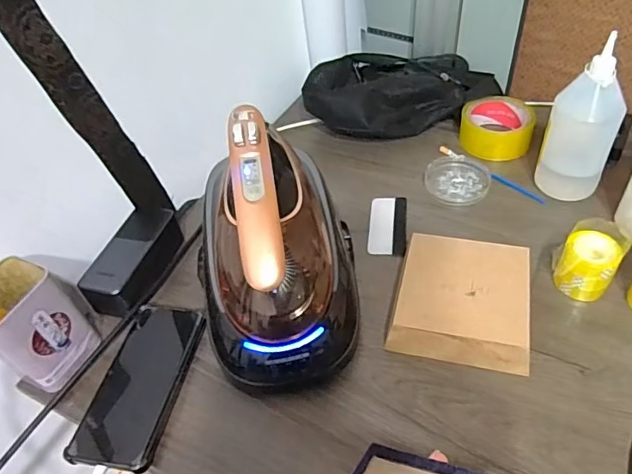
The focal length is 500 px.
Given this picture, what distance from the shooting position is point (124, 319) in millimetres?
542

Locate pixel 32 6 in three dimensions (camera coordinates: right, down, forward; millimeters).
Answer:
(-249, -203, 449)

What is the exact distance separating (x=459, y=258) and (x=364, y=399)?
0.18m

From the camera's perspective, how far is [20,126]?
489 millimetres

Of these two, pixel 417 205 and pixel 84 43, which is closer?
pixel 84 43

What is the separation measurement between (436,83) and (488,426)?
0.48 metres

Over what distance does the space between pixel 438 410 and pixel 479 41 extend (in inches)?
22.87

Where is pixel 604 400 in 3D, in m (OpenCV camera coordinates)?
(0.260, 0.147, 0.433)

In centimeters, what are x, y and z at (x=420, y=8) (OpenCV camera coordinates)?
(16.6, -36.4, 78.1)

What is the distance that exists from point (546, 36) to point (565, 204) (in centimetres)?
30.9

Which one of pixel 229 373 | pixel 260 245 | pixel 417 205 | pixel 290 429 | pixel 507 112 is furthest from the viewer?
pixel 507 112

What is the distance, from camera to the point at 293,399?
1.544 feet

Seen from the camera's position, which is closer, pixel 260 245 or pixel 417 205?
pixel 260 245

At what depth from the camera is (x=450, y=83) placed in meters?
0.71

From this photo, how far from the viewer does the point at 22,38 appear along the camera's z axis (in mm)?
452

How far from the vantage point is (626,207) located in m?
0.55

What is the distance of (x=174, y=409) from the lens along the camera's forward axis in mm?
483

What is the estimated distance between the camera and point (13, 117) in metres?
0.48

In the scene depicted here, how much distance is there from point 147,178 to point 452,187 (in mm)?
390

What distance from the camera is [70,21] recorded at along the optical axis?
0.49m

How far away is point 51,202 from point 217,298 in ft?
0.69

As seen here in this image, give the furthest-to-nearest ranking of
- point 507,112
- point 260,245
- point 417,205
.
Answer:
point 507,112, point 417,205, point 260,245
